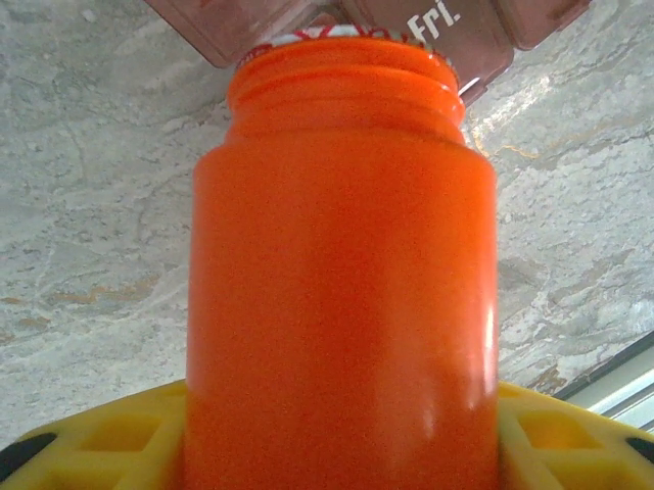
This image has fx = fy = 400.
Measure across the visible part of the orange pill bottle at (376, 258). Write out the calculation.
Real span ≈ 4.9 cm
Edges: (191, 258), (496, 258)
Apparent span = 496 − 191 = 305 px
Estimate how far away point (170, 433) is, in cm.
6.2
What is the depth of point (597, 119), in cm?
13.0
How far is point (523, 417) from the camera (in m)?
0.067
